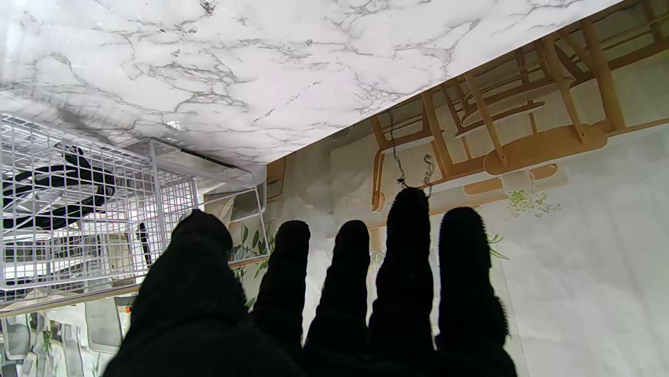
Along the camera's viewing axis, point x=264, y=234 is 920 mm out.
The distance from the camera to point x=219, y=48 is 234 mm.
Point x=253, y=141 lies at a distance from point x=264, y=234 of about 531 mm.
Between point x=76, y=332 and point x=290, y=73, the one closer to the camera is point x=290, y=73.
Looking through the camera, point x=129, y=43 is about 209 mm away.
